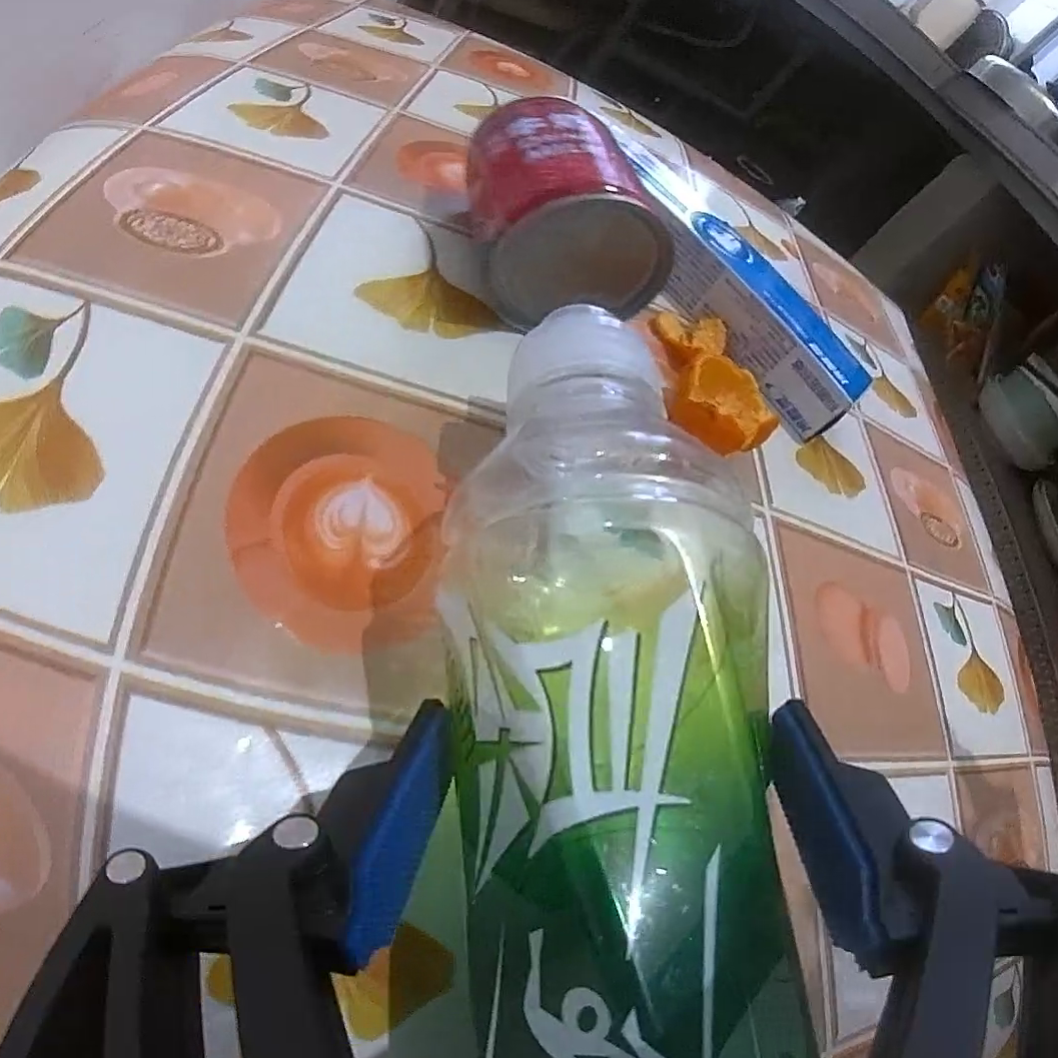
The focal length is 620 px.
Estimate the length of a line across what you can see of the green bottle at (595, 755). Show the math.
True size ≈ 5.4 cm
Opposite edges: (456, 764), (763, 745)
Apparent size = √((763 − 456)² + (764 − 745)²) = 308 px
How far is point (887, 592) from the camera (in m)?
0.261
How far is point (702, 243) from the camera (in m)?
0.252
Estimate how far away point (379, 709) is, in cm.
13.1
